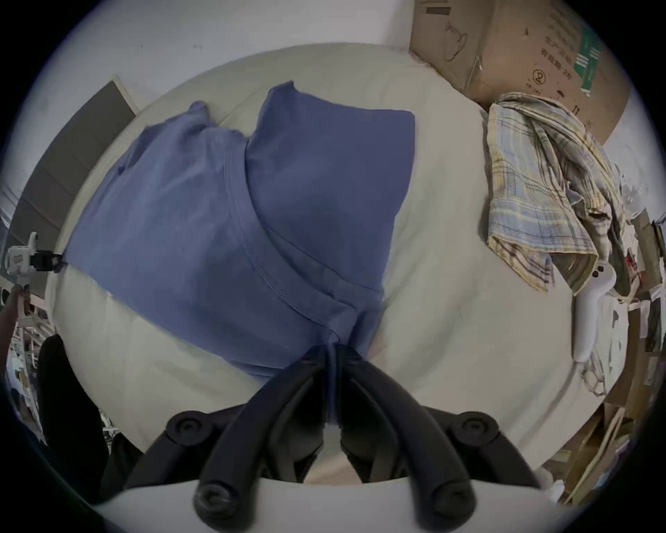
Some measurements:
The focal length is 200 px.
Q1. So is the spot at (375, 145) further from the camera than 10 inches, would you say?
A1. No.

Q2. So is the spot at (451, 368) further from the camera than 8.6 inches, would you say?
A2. No.

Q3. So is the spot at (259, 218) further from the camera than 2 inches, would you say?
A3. Yes.

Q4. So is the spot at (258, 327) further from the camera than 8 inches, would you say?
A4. No.

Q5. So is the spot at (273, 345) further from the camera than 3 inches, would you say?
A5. Yes.

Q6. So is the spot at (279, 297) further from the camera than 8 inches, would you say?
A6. No.

